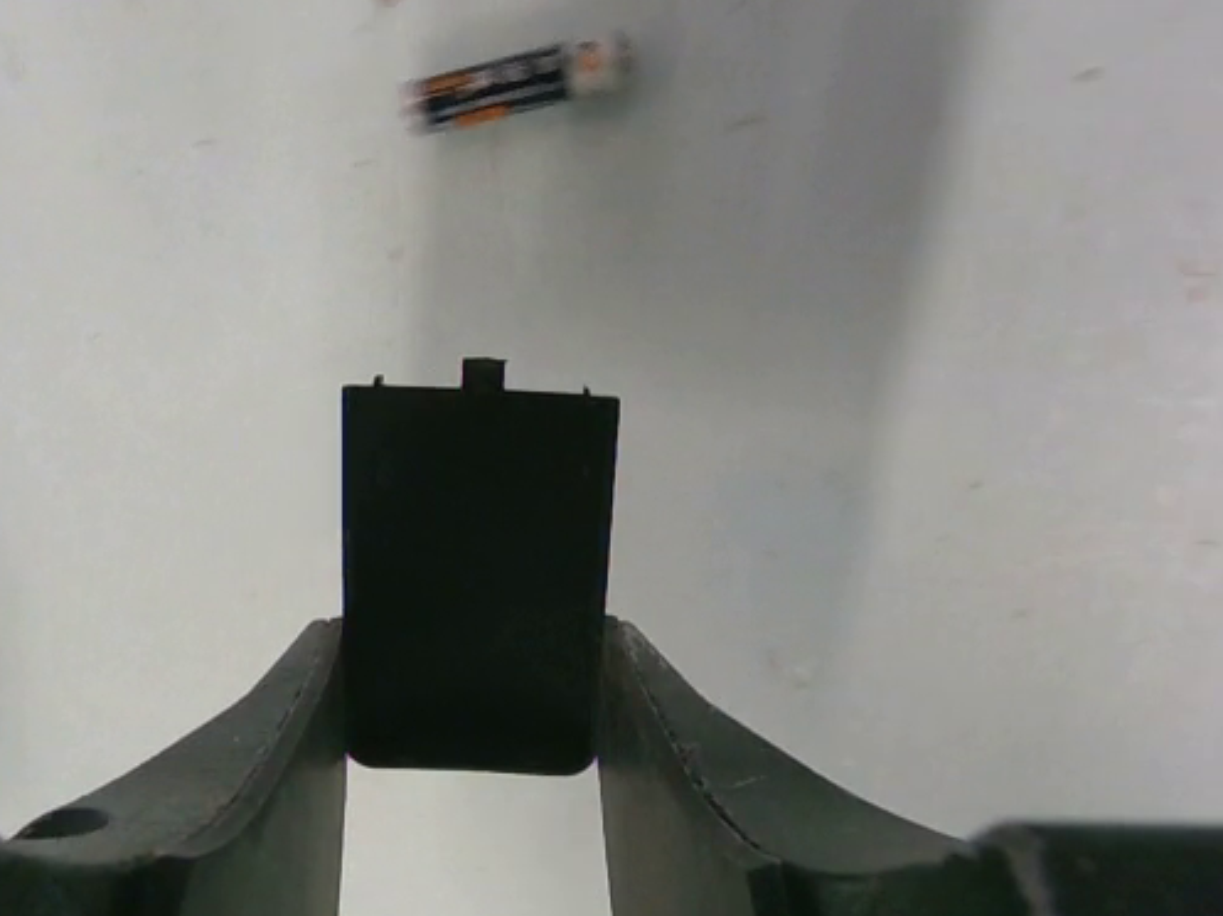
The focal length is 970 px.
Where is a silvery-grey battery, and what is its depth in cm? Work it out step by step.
Location: (564, 72)
Endpoints: (407, 110), (630, 57)
Span in pixels = √((630 - 407)² + (110 - 57)²) = 229 px
True span ≈ 4.2 cm
Distance from the camera = focal length × true span / span in pixels = 970 × 4.2 / 229 = 17.8 cm
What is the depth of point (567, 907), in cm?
21.9
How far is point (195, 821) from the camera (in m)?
0.08
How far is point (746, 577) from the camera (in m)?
0.18
